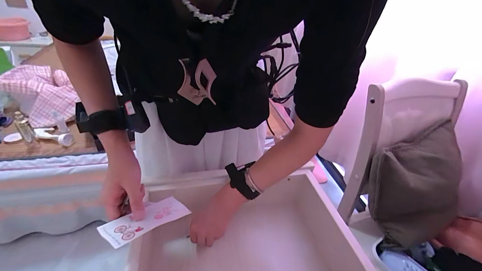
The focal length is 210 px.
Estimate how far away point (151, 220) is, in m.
0.345
